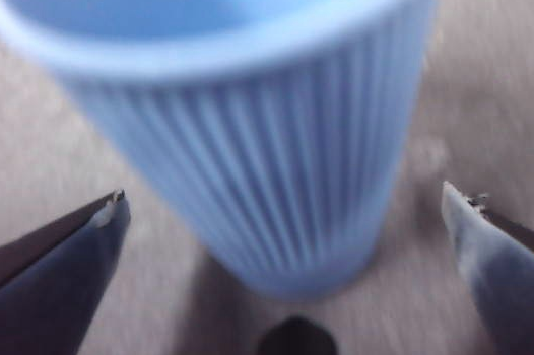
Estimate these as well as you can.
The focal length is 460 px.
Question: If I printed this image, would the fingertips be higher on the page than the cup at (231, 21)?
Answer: no

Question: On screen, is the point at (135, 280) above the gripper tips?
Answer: no

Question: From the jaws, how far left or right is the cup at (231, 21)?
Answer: 1.4 cm to the left

